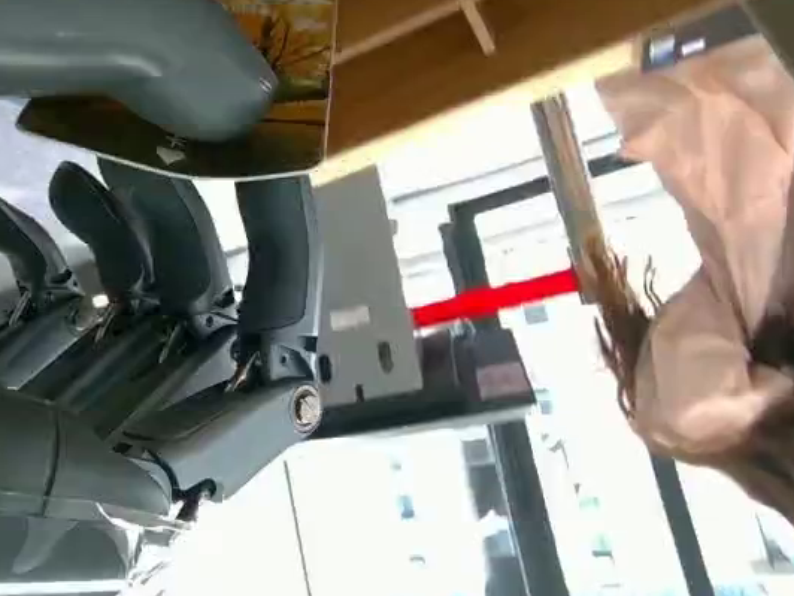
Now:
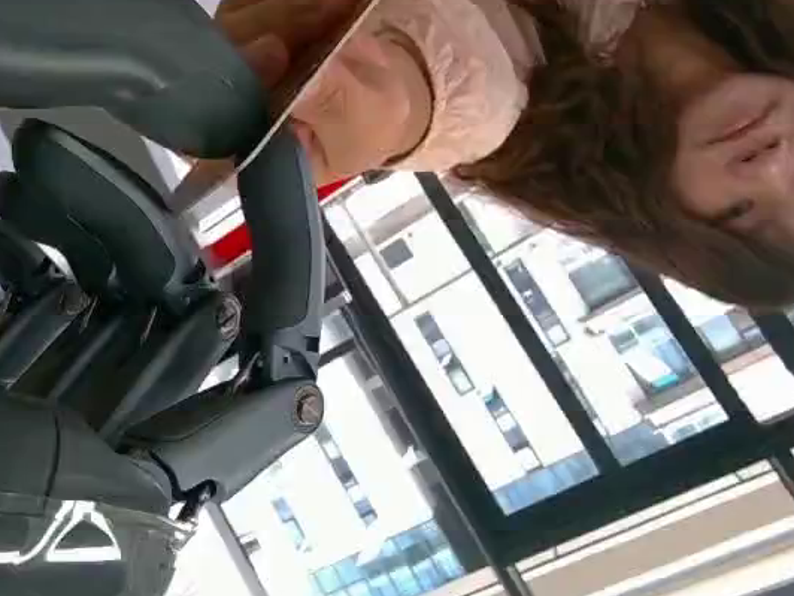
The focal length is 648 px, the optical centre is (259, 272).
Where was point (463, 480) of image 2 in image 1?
[542, 562]
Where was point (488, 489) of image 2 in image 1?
[565, 584]
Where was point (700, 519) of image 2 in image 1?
out of view
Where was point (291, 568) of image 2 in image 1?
[336, 580]
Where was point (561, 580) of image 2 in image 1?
out of view
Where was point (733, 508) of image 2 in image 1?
out of view
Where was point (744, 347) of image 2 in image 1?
out of view
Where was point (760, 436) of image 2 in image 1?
out of view
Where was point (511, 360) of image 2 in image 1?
[627, 468]
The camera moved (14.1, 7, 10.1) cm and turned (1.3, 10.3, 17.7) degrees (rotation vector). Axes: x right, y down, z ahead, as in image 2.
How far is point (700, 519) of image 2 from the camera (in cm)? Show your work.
Same point in image 1: out of view, so can't triangulate
Depth by eye ≈ 335.3 cm
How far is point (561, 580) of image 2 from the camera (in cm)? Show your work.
Same point in image 1: out of view, so can't triangulate
Depth by eye ≈ 357.9 cm
